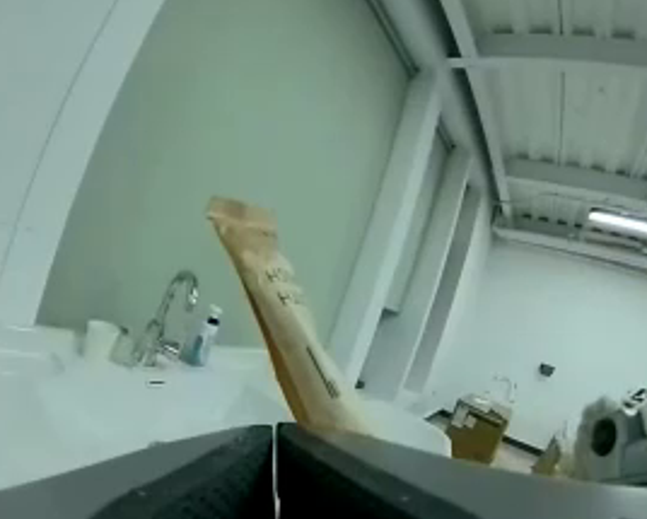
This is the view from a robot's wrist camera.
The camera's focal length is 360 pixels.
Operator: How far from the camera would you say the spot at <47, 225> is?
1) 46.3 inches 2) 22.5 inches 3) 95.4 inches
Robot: 2
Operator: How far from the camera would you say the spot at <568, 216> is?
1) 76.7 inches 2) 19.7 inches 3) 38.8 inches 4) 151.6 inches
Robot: 4
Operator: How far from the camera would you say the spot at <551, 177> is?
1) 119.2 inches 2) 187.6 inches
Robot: 1
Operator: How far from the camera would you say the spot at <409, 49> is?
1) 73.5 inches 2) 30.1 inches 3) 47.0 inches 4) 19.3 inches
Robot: 1
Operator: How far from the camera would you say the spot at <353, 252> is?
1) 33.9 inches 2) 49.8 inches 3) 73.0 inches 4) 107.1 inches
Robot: 3
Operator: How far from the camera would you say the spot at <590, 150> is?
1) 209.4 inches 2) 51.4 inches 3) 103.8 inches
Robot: 3
